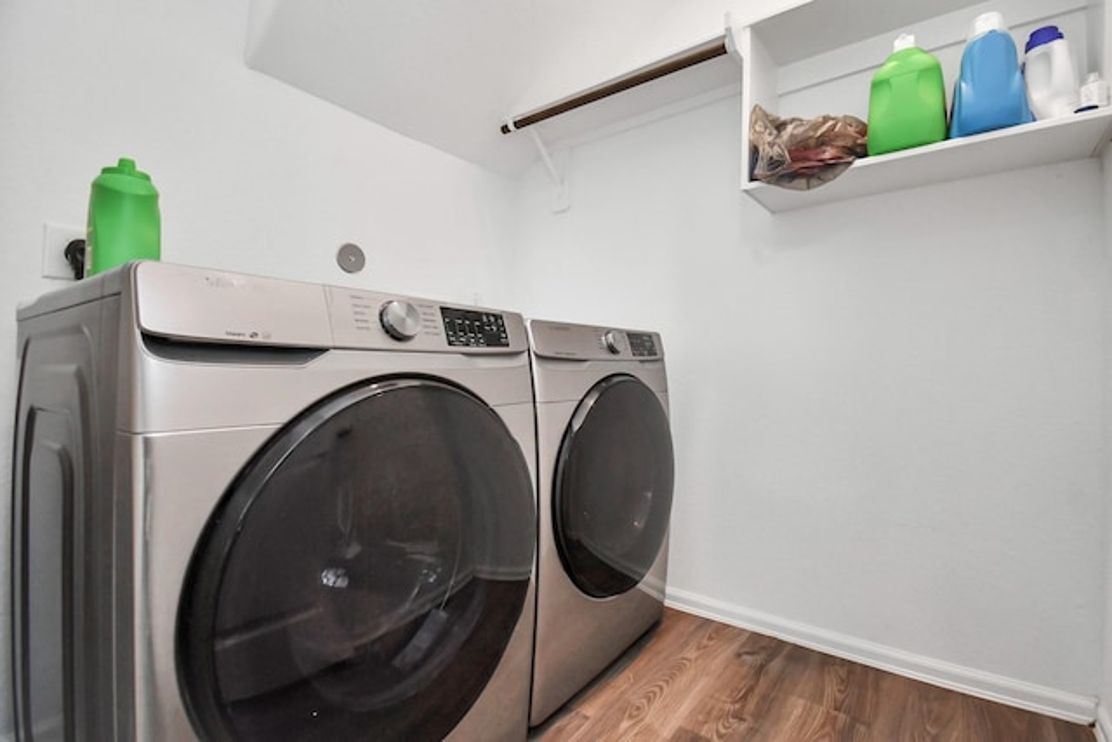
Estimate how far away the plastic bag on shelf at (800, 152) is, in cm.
134.8
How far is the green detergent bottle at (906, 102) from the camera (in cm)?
124.6
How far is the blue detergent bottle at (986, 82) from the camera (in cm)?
115.5
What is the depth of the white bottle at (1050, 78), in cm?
114.1
